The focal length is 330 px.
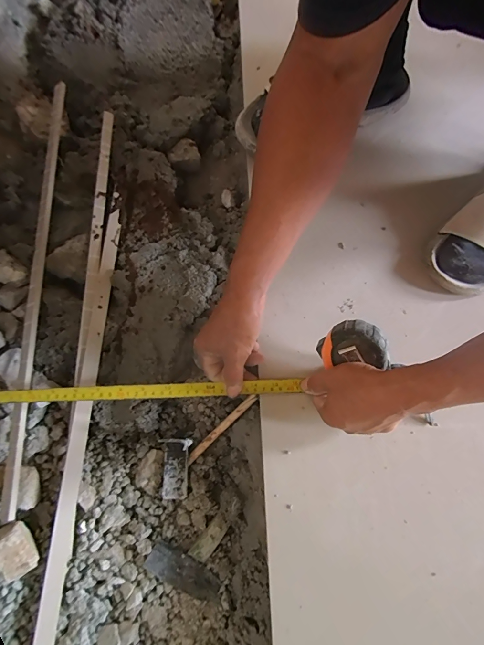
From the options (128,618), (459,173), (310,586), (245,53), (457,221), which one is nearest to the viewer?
(310,586)

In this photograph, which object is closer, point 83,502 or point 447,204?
point 83,502

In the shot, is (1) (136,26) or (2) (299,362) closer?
(2) (299,362)

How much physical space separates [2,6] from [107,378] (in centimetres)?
59.1

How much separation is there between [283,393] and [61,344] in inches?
11.50

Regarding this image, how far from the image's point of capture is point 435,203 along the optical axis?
0.475 metres

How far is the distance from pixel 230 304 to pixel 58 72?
0.513 metres

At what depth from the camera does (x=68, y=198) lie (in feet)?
1.618

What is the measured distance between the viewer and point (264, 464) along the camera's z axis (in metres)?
0.372

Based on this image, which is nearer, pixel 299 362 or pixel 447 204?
pixel 299 362

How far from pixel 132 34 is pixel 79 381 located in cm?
58.6

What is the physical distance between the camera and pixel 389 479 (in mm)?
366

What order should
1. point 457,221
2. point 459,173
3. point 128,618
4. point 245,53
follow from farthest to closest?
1. point 245,53
2. point 459,173
3. point 457,221
4. point 128,618

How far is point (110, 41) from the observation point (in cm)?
57.7

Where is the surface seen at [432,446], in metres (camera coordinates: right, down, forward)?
(0.222, 0.144, 0.376)

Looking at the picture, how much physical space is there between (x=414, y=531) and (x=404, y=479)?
53 mm

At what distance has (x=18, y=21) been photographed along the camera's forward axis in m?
0.589

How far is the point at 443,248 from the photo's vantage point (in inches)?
16.95

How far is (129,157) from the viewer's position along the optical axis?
1.703 feet

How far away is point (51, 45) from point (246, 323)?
59.2 centimetres

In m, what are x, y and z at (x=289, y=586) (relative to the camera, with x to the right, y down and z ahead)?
(0.049, 0.272, 0.334)

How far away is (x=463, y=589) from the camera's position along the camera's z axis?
0.338 meters

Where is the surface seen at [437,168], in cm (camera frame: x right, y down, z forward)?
(29.2, -22.9, 49.7)
